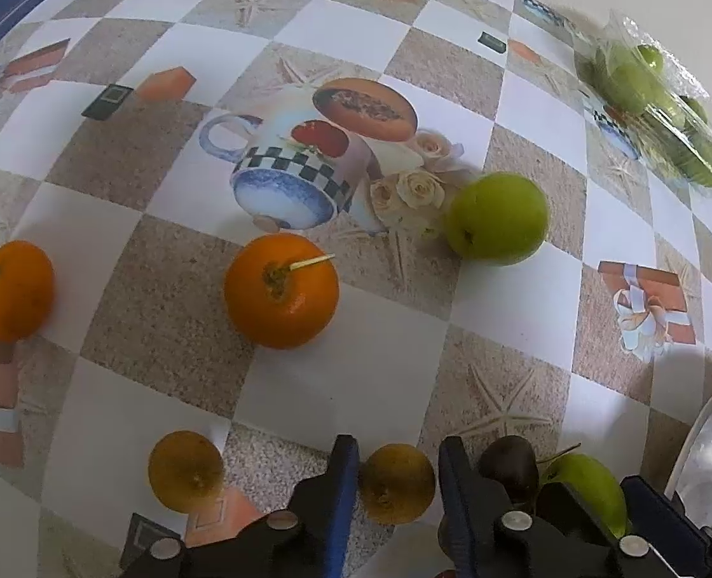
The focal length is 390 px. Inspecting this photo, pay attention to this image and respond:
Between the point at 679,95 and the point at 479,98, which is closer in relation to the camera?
the point at 479,98

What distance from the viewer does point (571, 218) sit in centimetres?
18.8

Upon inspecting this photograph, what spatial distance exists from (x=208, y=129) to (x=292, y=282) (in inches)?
3.92

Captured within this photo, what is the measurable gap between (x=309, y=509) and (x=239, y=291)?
0.064 meters

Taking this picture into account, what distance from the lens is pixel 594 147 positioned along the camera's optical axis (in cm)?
21.6

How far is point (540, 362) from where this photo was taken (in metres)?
0.156

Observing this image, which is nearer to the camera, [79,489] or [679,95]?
[79,489]

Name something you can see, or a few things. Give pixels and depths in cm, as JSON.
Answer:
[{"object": "small yellow fruit", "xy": [395, 483], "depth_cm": 10.6}]

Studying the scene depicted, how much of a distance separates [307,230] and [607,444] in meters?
0.171

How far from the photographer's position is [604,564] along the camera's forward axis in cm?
5.3

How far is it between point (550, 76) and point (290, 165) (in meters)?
0.211

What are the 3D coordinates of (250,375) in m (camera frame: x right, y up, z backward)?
(-0.037, -0.029, -0.131)

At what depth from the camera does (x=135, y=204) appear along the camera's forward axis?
0.467 ft

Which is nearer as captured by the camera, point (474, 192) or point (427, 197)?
point (474, 192)

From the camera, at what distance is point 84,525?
9.7cm

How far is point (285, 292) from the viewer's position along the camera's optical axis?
0.112m

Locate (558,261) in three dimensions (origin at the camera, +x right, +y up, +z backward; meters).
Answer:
(0.100, 0.016, -0.176)

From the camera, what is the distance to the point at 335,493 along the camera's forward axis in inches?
3.36
